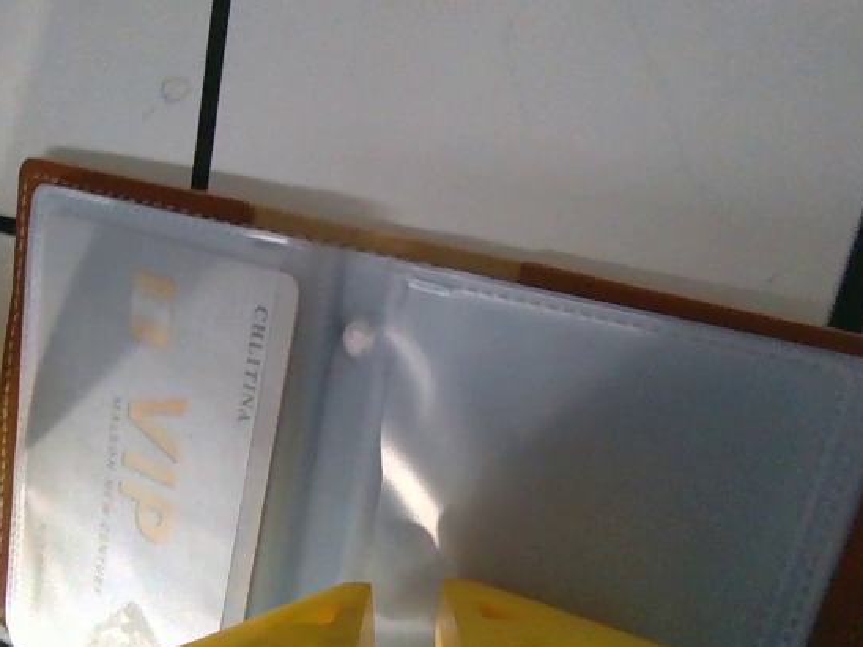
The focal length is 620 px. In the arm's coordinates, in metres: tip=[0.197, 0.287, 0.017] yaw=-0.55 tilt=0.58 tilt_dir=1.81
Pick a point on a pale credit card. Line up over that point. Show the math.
Pale credit card: pixel (158, 339)
Going straight down, the gripper lands at: (422, 599)
Error right in the image ≈ -0.049 m
Error up in the image ≈ 0.042 m
Image right, in the arm's axes = (cos(yaw), sin(yaw)) = (cos(-0.55), sin(-0.55)) = (0.853, -0.523)
Image up, in the arm's axes = (-sin(yaw), cos(yaw)) = (0.523, 0.853)
Move = error right · image right + error up · image up = -0.049 · (0.853, -0.523) + 0.042 · (0.523, 0.853) = (-0.020, 0.061) m
New position = tip + move = (0.197, 0.287) + (-0.020, 0.061) = (0.177, 0.348) m
Distance to move = √((-0.020)² + 0.061²) = 0.064 m
Lined up already (within 0.02 m)? 0.064 ≥ 0.02, so no
